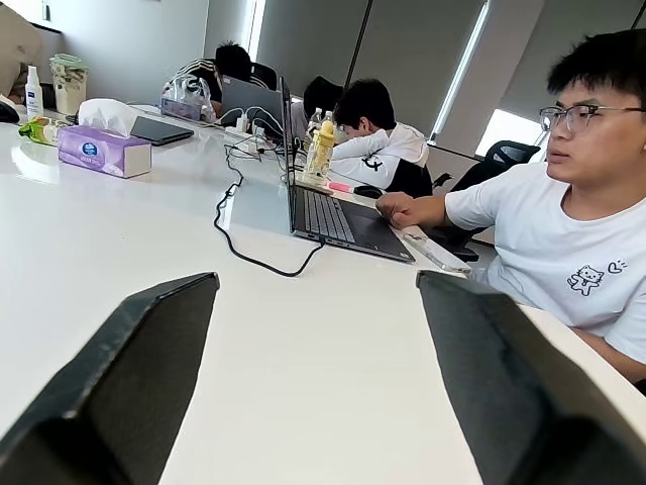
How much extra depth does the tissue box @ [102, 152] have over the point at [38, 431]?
roughly 51.9 cm
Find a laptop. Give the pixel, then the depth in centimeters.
[333, 217], 70.8 cm
